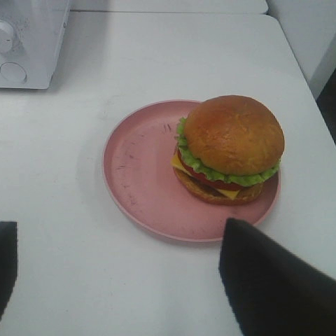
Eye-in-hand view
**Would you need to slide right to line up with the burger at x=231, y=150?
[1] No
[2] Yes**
2

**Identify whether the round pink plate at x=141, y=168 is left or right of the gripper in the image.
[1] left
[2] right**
2

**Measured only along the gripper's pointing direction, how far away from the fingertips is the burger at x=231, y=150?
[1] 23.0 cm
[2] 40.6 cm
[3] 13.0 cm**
1

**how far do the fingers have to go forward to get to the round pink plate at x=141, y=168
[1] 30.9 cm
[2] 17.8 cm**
1

